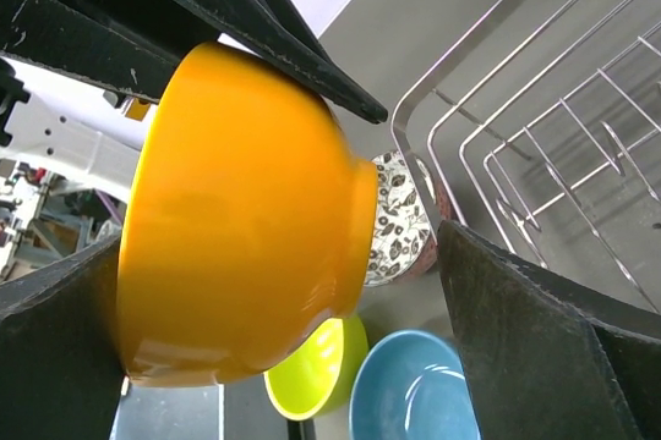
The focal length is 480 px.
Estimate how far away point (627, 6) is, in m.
0.346
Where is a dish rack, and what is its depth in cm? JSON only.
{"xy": [561, 143], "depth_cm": 35.1}
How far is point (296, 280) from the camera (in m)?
0.121
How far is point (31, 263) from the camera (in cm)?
362.0
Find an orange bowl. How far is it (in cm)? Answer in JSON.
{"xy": [251, 216], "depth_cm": 11.3}
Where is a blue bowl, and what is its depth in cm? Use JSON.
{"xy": [411, 408], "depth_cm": 36.4}
